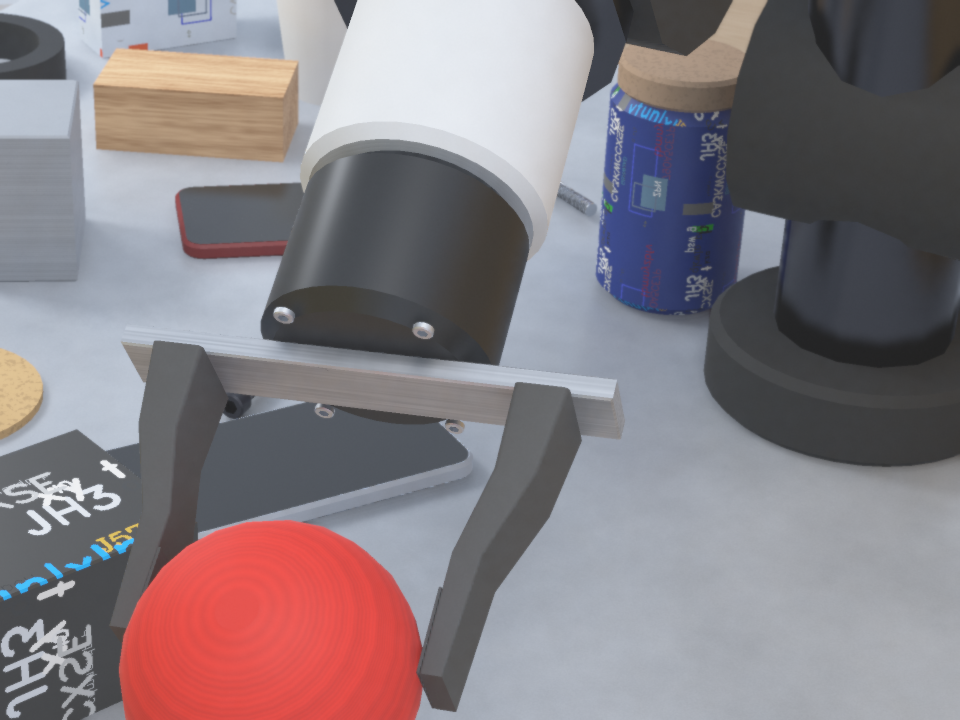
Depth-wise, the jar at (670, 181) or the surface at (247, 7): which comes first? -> The jar at (670, 181)
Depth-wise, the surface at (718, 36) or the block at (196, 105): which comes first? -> The block at (196, 105)
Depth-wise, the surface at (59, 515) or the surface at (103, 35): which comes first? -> The surface at (59, 515)
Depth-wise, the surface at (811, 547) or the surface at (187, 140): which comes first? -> The surface at (811, 547)
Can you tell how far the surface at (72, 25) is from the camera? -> Around 130.8 cm
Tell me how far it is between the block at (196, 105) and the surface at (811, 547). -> Around 46.5 cm
